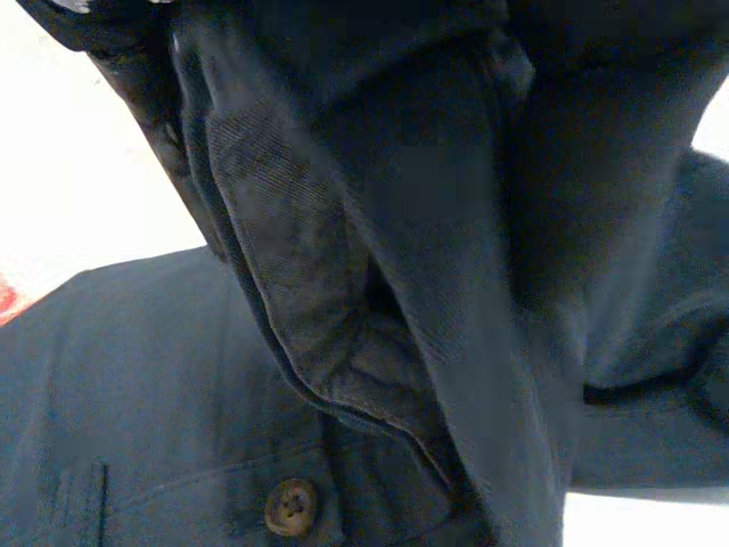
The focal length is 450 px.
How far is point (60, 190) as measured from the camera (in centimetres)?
56.0

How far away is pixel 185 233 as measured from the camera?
0.656m

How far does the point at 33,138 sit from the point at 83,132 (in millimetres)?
53

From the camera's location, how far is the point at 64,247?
1.888ft

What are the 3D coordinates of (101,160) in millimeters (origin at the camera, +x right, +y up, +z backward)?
(-343, 153, -578)

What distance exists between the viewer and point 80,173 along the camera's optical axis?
568 millimetres

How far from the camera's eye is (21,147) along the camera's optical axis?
52.8 centimetres

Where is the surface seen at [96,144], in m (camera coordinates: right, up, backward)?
(-0.346, 0.171, -0.570)

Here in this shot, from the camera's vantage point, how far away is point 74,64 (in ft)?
1.769

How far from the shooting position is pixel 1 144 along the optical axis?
1.701 ft

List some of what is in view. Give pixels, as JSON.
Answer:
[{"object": "brown button", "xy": [291, 504]}]

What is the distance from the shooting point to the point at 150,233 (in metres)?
0.630
